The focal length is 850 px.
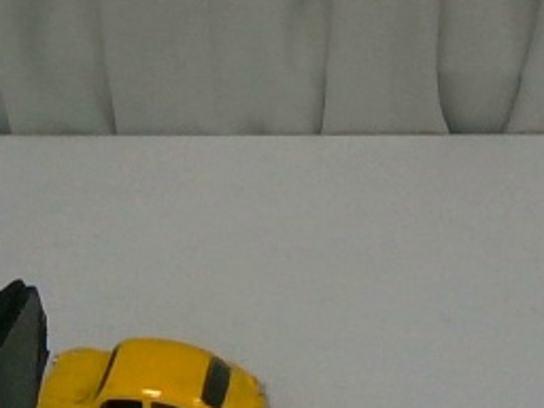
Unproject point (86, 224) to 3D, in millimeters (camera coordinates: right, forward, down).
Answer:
(-115, 529, 12)

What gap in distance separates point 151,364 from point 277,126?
0.819ft

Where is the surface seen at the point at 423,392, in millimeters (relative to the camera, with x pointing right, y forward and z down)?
(74, 425, 90)

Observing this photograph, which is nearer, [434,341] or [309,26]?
[434,341]

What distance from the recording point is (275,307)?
47.2cm

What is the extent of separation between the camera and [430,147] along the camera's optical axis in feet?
1.926

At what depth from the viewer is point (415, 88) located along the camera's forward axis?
56.2 cm

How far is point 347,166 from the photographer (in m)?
0.571

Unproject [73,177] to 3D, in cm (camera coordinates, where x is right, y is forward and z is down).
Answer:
(-13.2, 56.6, -1.8)

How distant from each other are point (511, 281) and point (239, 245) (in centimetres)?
15.7

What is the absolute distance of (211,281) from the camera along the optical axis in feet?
1.599

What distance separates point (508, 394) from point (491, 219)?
132 mm

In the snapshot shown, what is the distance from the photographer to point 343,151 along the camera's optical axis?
0.584 meters

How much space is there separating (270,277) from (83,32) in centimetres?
20.4

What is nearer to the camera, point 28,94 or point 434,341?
point 434,341

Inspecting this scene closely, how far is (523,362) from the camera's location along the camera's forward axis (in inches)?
17.24

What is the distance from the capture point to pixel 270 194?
54.9 centimetres

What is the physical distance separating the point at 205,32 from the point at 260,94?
0.210 ft

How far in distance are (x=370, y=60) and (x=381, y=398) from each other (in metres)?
0.223

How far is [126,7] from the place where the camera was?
0.518 meters

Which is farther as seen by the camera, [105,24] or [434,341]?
[105,24]
